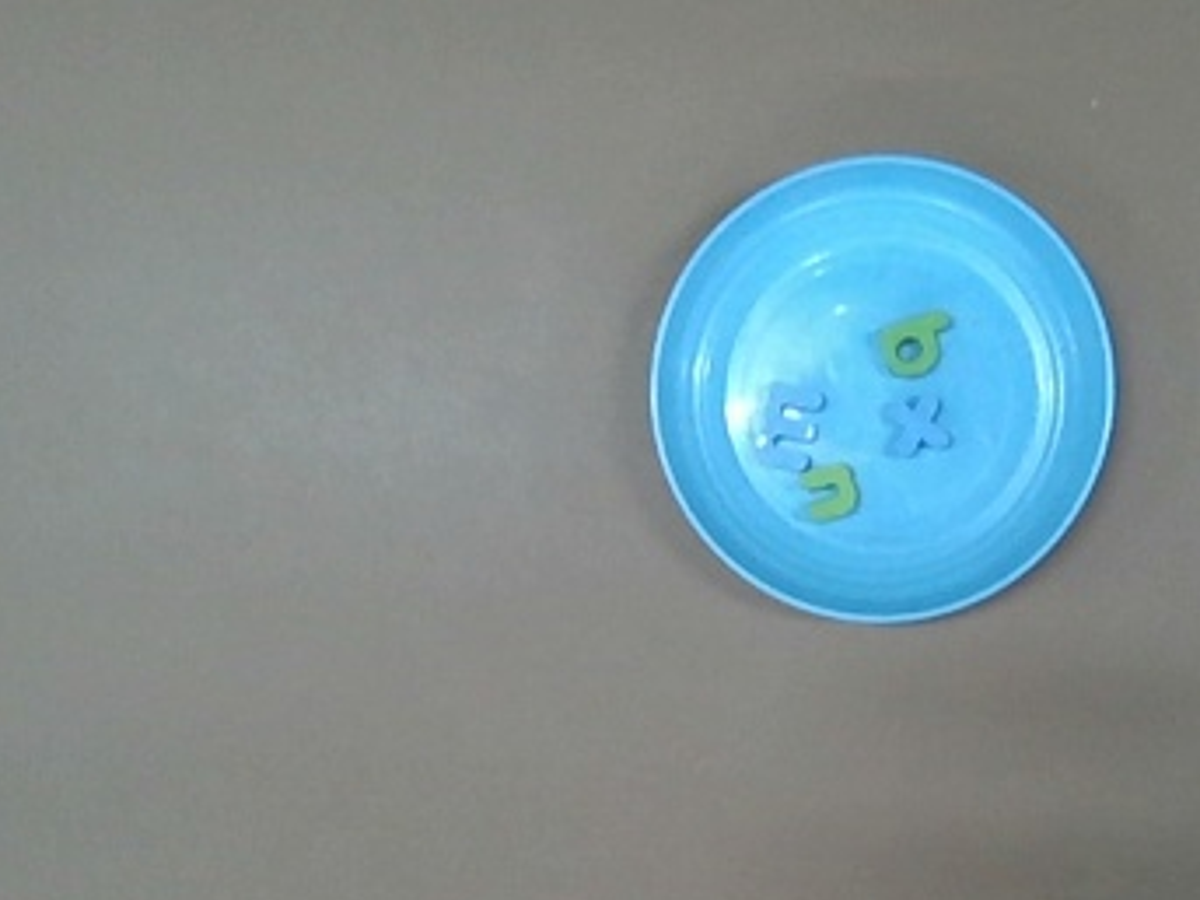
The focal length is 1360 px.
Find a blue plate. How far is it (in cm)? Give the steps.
Pixel: (883, 351)
Edges: (652, 390), (1114, 390)
Size in the image = 1114 - 652 = 462 px
Real size ≈ 20.0 cm
Depth = focal length · real size / size in the image = 1360 · 20.0 / 462 = 58.9 cm
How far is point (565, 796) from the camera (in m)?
0.63
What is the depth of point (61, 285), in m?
0.61
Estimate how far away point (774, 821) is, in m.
0.62
